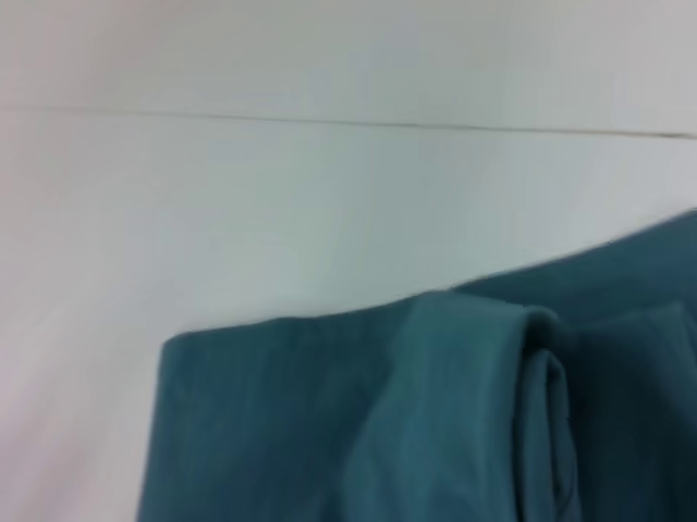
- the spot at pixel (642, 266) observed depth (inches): 11.4
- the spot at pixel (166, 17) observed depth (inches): 21.9
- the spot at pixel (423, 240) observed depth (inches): 13.6
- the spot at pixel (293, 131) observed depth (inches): 16.8
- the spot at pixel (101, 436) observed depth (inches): 14.3
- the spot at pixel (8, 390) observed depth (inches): 16.1
